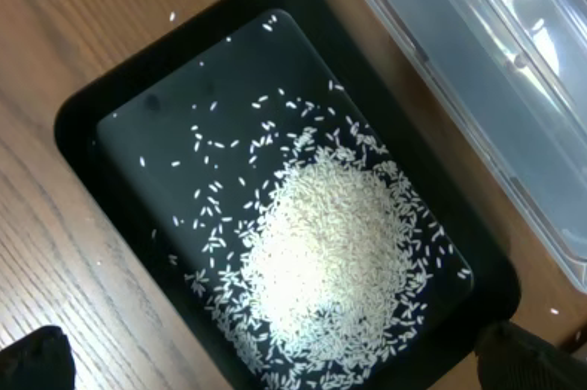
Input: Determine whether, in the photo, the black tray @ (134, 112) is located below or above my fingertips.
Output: above
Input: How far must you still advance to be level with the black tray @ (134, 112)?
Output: 23.8cm
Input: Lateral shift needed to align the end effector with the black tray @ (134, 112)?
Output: 9.1cm to the left
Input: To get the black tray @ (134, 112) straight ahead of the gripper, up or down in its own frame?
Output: down
